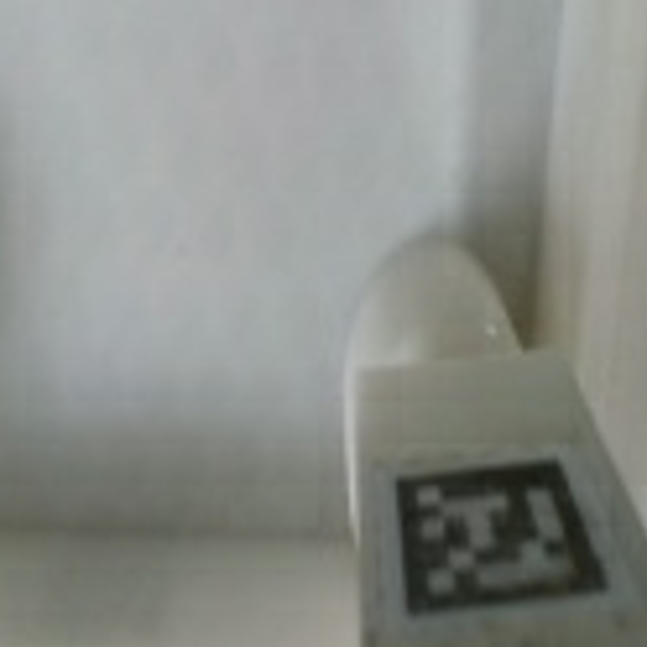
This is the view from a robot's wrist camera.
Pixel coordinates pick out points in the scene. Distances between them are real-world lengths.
measured distance the point at x=633, y=49 to the point at x=263, y=519: 3 inches
the point at x=2, y=216 depth estimate: 6 inches
range to the point at x=96, y=180: 6 inches
which nearer the point at x=190, y=498 vs the point at x=555, y=399: The point at x=555, y=399
the point at x=247, y=540 to the point at x=2, y=216 straight line: 2 inches
the point at x=96, y=180 to the point at x=555, y=399 straight line: 3 inches
the point at x=263, y=519 distance to camera: 6 inches
